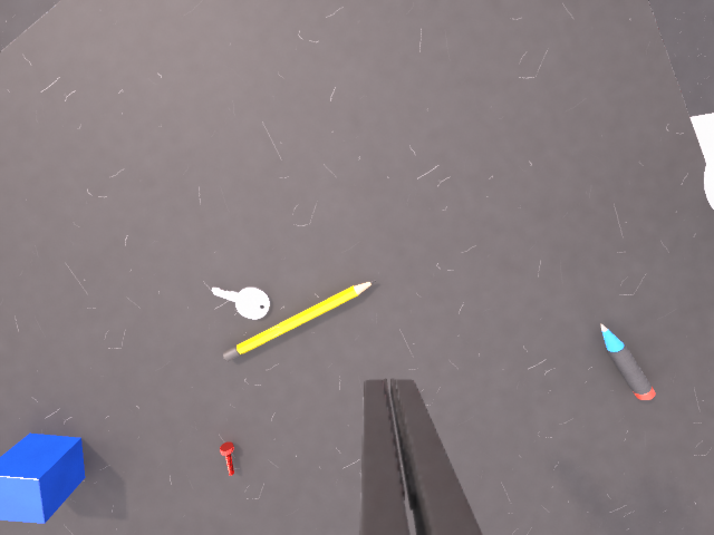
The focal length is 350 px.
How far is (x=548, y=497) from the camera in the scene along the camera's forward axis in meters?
0.349

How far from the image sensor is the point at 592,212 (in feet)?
0.904

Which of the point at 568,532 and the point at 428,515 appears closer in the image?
the point at 428,515

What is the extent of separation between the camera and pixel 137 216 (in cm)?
27.1

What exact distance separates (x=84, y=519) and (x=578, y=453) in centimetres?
49.2

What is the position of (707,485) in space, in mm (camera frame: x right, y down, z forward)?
(351, 218, 348)

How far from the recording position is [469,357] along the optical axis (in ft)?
1.008

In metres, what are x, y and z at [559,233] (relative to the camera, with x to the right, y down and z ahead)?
(0.163, -0.027, 0.279)

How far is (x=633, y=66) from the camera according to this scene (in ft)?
0.816

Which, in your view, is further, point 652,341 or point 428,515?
point 652,341

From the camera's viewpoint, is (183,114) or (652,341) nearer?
(183,114)

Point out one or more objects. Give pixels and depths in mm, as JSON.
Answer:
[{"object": "pencil", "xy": [296, 321], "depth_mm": 287}, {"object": "key", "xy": [247, 301], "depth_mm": 287}, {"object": "cube", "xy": [39, 476], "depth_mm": 281}, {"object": "bolt", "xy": [228, 450], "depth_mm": 316}, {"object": "marker", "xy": [627, 366], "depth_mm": 295}]

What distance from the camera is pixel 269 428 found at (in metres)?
0.323

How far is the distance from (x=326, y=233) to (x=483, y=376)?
0.621 ft

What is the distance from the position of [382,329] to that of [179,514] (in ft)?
0.927

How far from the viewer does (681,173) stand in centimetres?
26.9

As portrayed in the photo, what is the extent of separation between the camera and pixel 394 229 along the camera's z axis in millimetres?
277

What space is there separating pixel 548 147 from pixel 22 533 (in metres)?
0.608
